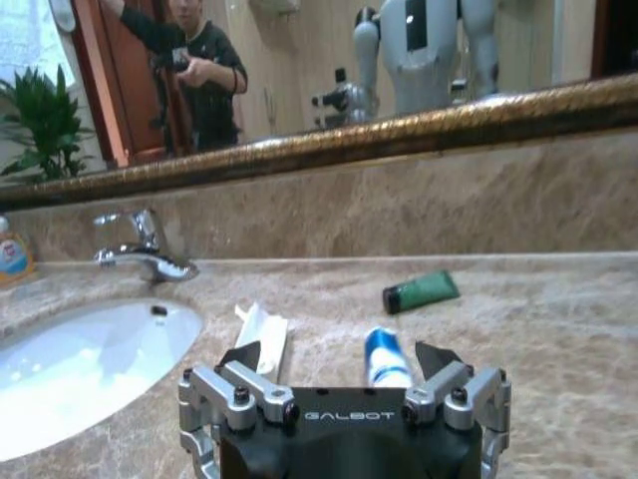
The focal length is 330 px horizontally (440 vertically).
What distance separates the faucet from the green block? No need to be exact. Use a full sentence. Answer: The vector from the faucet to the green block has a length of 514 millimeters.
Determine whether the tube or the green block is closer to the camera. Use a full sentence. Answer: Of the two, the tube and the green block, the one nearest the camera is the tube.
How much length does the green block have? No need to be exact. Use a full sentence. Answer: In the real world, the longest dimension of the green block is about 99 millimeters.
